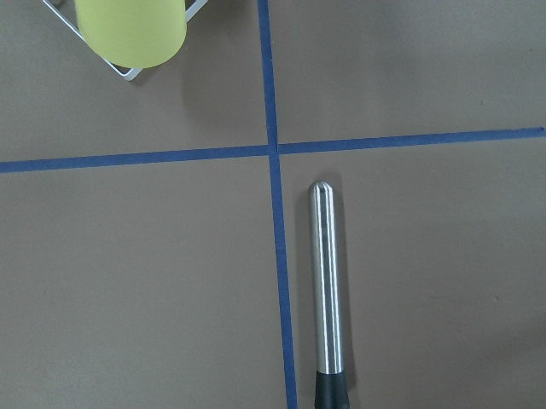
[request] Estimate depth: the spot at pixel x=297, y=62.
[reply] approximately 375 millimeters
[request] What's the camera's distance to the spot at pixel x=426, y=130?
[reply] approximately 382 millimeters
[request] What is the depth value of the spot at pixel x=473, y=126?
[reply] approximately 385 millimeters
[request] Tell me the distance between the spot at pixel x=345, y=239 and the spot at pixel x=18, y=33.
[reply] approximately 360 millimeters
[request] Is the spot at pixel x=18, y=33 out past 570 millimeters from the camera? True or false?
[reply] false
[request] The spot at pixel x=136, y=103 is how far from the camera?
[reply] approximately 369 millimeters
